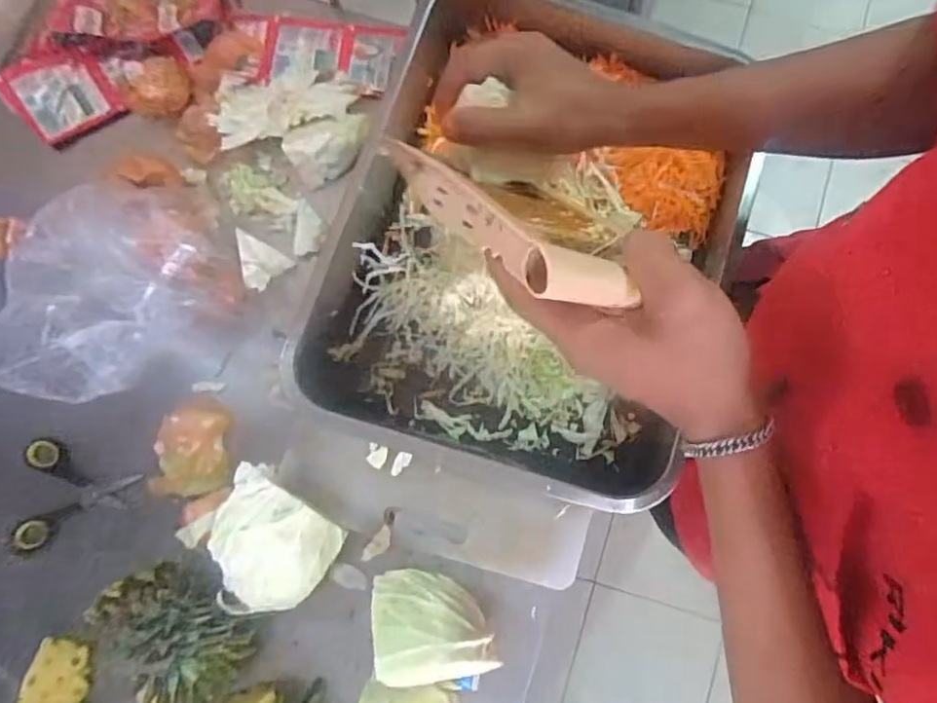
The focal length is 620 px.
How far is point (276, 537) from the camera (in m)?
0.48
